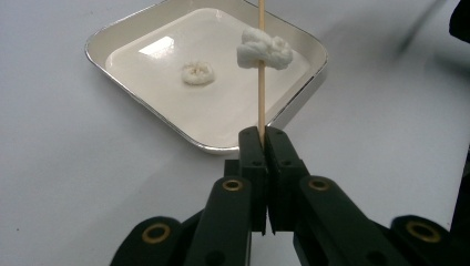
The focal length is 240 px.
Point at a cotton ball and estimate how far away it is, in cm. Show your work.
Position in the image: (197, 74)
Opposite edges: (182, 73), (213, 73)
Size in the image = 213 − 182 = 31 px
Physical size ≈ 2.3 cm
Depth = focal length × physical size / size in the image = 240 × 2.3 / 31 = 17.8 cm
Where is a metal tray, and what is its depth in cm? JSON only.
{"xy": [182, 31], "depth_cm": 22.2}
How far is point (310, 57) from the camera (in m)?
0.215
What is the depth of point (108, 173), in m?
0.142
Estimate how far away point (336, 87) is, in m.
0.207
